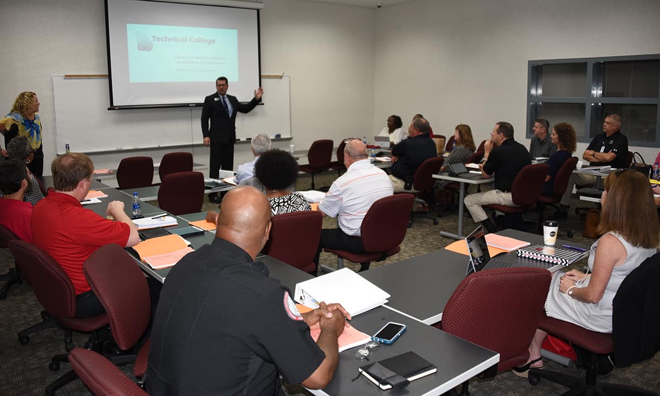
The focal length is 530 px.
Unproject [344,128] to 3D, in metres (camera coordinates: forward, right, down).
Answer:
(11.20, 0.30, -1.48)

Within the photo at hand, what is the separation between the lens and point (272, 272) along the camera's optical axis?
2.67m

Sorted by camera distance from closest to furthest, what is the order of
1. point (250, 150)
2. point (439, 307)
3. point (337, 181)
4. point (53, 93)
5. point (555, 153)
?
1. point (439, 307)
2. point (337, 181)
3. point (555, 153)
4. point (53, 93)
5. point (250, 150)

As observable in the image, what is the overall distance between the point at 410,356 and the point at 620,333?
47.6 inches

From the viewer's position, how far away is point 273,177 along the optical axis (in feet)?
11.6

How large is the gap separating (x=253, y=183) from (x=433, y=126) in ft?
22.2

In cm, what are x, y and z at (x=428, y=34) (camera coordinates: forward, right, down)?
(1016, 189, -312)

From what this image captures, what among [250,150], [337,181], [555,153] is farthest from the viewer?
[250,150]

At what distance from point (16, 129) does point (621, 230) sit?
602 cm

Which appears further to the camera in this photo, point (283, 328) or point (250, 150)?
point (250, 150)

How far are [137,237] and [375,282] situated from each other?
1.40 m

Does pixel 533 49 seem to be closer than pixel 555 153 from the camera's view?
No

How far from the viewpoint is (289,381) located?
1.49 m

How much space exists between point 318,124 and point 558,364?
8029mm

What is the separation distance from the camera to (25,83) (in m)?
7.54

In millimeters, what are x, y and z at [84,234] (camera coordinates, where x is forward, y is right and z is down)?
(2828, -1310, 197)

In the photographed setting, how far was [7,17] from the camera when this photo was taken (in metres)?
7.26

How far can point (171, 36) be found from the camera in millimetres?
8555

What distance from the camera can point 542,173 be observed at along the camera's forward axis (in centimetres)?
563

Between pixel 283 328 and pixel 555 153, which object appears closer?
pixel 283 328

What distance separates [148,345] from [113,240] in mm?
673

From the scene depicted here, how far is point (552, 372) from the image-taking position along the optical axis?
2.95m

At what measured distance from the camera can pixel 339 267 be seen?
14.9ft
